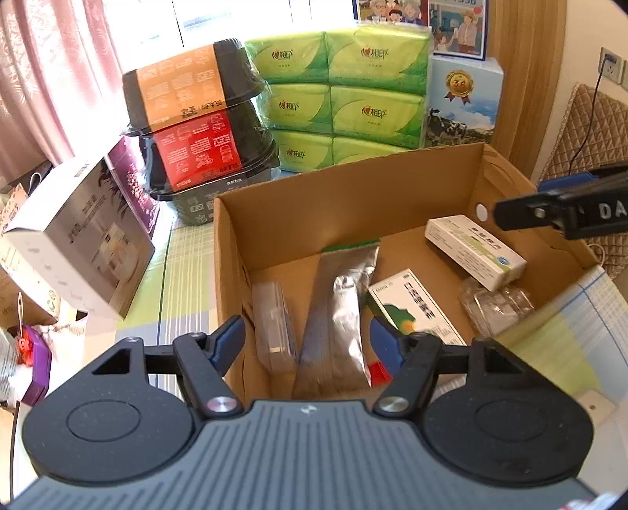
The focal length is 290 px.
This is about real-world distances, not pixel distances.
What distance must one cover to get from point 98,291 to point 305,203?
0.904 ft

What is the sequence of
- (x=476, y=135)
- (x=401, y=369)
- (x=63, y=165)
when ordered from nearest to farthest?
1. (x=401, y=369)
2. (x=63, y=165)
3. (x=476, y=135)

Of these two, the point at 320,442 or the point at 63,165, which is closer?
the point at 320,442

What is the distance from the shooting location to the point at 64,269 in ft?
0.832

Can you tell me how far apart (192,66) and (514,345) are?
0.496m

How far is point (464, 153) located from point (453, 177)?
0.117ft

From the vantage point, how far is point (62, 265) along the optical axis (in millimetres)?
250

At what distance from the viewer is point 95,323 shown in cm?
33.4

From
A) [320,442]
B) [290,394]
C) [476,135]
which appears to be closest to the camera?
[320,442]

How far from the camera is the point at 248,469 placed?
0.134 feet

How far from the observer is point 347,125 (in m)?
0.390

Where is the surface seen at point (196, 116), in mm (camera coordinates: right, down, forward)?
(-140, -166, 320)

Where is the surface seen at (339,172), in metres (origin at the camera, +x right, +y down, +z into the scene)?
(0.032, -0.080, 0.293)

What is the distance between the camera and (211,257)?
1.309 feet

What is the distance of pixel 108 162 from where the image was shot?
1.019 ft

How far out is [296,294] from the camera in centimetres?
34.4

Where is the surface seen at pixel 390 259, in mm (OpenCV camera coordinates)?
(105, 12, 362)

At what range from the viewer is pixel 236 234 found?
1.035ft

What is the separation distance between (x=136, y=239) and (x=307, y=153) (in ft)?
0.974

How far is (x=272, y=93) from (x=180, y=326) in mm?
356

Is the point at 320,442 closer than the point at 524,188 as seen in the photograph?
Yes

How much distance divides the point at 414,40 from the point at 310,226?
0.260 meters

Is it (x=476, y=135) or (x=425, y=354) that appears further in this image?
(x=476, y=135)
